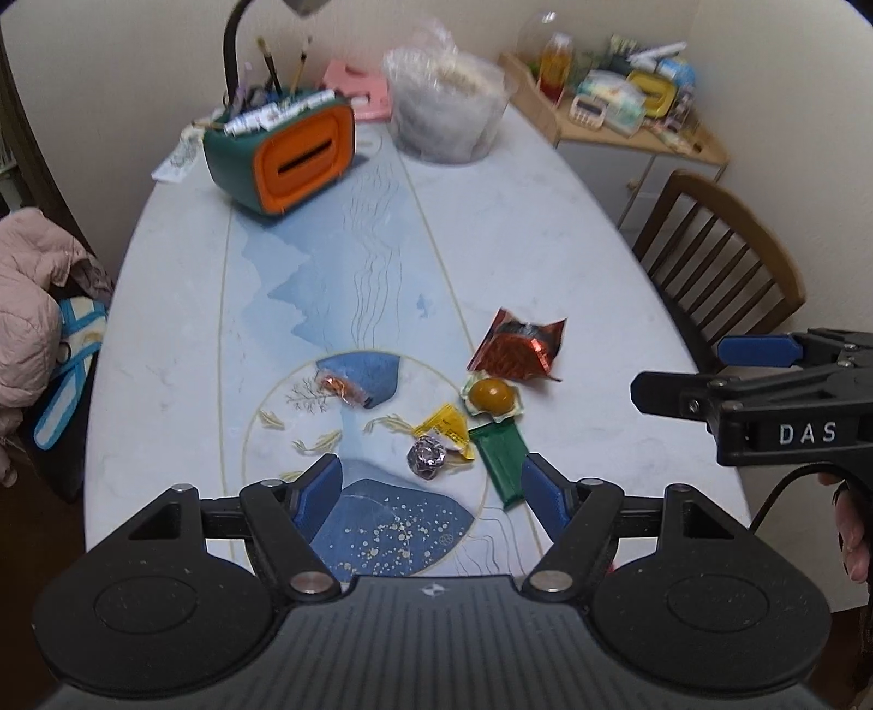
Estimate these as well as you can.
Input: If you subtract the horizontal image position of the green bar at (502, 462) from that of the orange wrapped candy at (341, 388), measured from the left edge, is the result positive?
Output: no
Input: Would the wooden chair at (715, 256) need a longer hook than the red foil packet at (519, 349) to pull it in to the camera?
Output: yes
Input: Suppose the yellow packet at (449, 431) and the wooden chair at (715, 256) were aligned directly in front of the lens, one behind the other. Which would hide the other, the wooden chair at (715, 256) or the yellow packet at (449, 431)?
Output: the yellow packet
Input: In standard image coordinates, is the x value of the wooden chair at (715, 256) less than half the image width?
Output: no
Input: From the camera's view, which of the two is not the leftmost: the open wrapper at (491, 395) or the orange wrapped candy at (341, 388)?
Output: the open wrapper
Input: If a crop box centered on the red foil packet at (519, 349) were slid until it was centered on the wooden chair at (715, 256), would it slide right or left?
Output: right
